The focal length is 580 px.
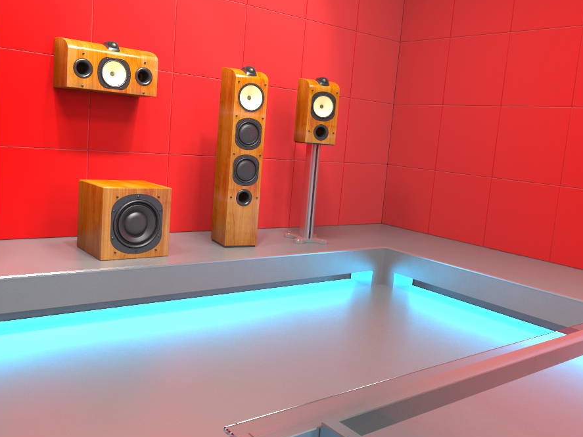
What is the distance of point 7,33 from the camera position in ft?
9.79

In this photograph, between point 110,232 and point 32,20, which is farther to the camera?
point 32,20

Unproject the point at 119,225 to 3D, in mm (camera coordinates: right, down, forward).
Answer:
(-843, 32, 2875)

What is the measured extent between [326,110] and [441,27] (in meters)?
1.42

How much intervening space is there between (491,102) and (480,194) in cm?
66

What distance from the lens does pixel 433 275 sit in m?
3.54

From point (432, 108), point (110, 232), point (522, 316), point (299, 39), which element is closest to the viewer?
point (110, 232)

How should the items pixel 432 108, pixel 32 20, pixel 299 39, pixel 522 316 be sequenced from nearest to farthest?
1. pixel 32 20
2. pixel 522 316
3. pixel 299 39
4. pixel 432 108

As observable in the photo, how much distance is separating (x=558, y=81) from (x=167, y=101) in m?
2.48

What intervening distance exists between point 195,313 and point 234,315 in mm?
199

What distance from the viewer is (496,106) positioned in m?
4.06

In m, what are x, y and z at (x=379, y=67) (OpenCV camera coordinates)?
(0.70, -1.21, 4.64)

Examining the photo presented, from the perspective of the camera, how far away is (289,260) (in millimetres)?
3352

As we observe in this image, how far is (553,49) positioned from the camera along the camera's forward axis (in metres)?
3.73

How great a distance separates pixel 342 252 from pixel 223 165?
35.5 inches

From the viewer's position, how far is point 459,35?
169 inches

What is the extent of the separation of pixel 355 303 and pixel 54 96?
2.03 m

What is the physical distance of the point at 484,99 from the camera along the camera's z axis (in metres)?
4.13

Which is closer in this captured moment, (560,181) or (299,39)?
(560,181)

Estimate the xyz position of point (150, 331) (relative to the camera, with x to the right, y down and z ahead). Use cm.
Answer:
(-64, 51, 265)

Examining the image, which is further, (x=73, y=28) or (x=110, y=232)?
(x=73, y=28)

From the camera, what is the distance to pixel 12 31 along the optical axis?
9.83 feet

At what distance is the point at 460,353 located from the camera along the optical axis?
106 inches
